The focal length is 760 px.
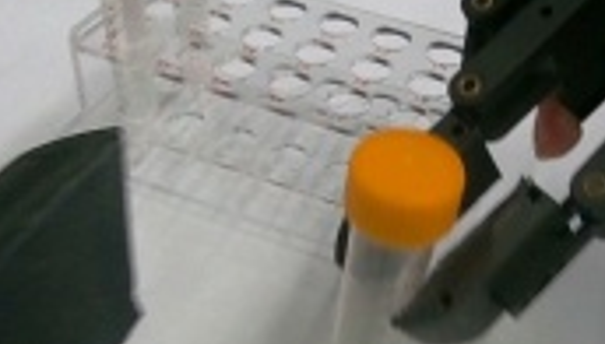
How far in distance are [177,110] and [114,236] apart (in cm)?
22.1

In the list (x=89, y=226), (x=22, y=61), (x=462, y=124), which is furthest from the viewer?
(x=22, y=61)

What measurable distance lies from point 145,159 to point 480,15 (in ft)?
0.677

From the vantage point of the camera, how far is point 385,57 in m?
0.309

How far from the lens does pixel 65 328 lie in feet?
0.291

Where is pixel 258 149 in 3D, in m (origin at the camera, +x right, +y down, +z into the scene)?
(-0.017, -0.009, 0.306)

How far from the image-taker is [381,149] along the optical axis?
135 mm

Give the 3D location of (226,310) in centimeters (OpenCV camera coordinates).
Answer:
(-2.8, 5.3, 29.9)

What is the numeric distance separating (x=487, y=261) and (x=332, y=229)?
18.5 cm

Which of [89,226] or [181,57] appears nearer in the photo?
[89,226]

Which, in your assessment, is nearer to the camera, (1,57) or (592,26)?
(592,26)

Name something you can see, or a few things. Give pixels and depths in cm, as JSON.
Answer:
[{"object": "tube", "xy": [388, 303], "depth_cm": 14.8}]

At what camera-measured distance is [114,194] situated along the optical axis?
0.324ft

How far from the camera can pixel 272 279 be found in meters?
0.311

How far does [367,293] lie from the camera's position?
14.7cm

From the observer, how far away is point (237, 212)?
0.335 metres

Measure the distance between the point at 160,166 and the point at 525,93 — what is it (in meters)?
0.210

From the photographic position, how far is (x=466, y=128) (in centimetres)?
17.2
